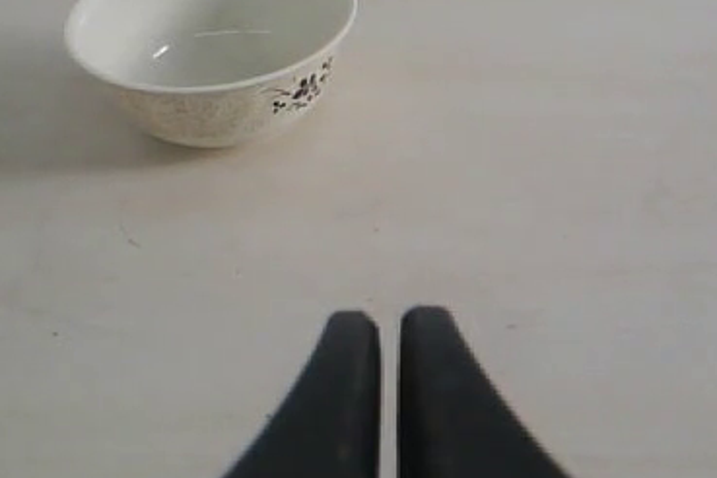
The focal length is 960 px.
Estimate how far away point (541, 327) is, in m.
0.34
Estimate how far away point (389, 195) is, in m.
0.40
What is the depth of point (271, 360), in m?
0.33
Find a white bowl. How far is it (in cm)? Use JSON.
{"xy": [212, 43], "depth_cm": 47.2}
